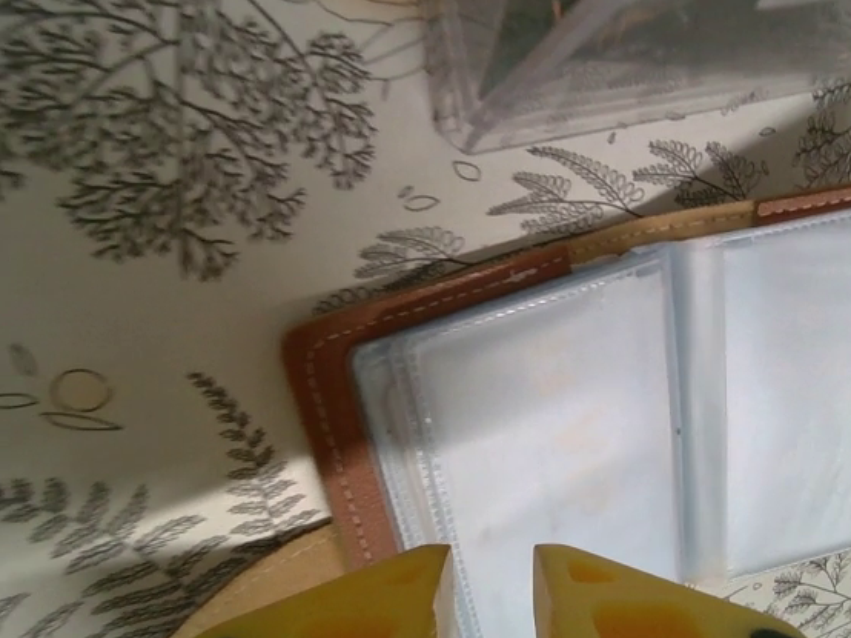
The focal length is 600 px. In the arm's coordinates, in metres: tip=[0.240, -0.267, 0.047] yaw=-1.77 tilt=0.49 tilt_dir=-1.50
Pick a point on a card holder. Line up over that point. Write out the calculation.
Card holder: pixel (690, 411)
Where the gripper would land: (431, 493)
Offset right in the picture ≈ 0.059 m
Offset up in the picture ≈ 0.006 m
Picture right, in the arm's axes = (cos(yaw), sin(yaw)) = (cos(-1.77), sin(-1.77)) = (-0.198, -0.980)
Picture up, in the arm's axes = (-sin(yaw), cos(yaw)) = (0.980, -0.198)
Move = offset right × picture right + offset up × picture up = 0.059 × (-0.198, -0.980) + 0.006 × (0.980, -0.198) = (-0.006, -0.059) m
Goal = tip + move = (0.240, -0.267) + (-0.006, -0.059) = (0.234, -0.326) m
Distance to move = √((-0.006)² + (-0.059)²) = 0.059 m
Lined up already (within 0.02 m)? 0.059 ≥ 0.02, so no
